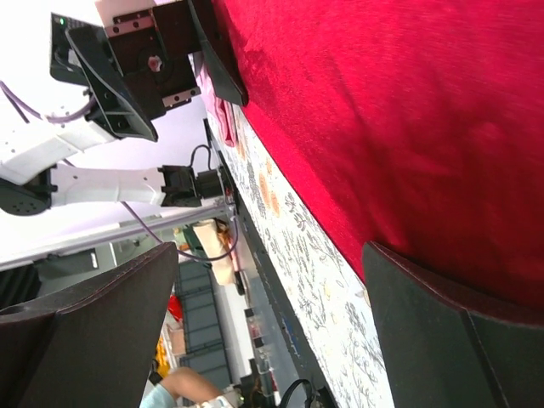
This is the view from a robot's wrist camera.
### Can you tell if the surface at (300, 69) is more than 80 mm away from the camera? (Y/N)
Y

### The surface at (237, 114) is how far from the surface at (311, 101) (mm)?
252

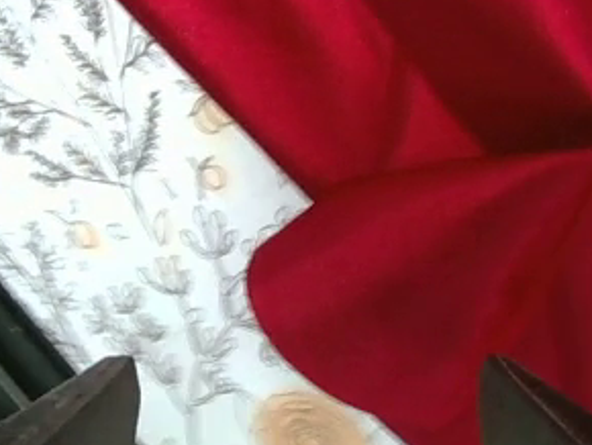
### Can you tell if the surface at (105, 154) is more than 170 mm away from the camera? (Y/N)
Y

### The surface at (578, 276) is how far from the surface at (566, 354) (mm)?
22

